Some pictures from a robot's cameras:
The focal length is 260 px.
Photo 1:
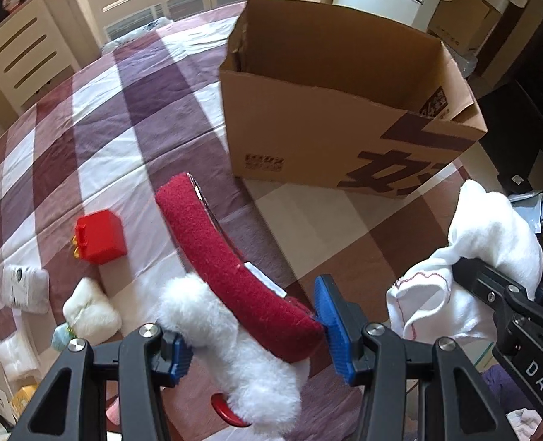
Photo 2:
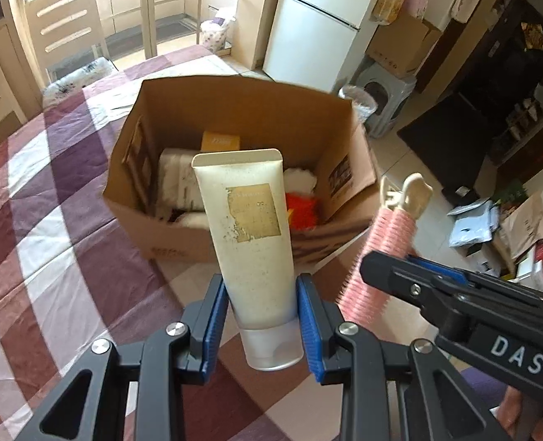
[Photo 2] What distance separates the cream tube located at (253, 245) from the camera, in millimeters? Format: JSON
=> {"answer_mm": 108}
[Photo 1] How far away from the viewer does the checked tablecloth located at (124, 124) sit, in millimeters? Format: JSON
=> {"answer_mm": 320}
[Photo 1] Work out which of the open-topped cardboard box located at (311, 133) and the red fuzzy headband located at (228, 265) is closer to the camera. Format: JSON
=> {"answer": "red fuzzy headband"}
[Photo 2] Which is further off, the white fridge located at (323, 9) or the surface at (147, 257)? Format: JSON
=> {"answer": "white fridge located at (323, 9)"}
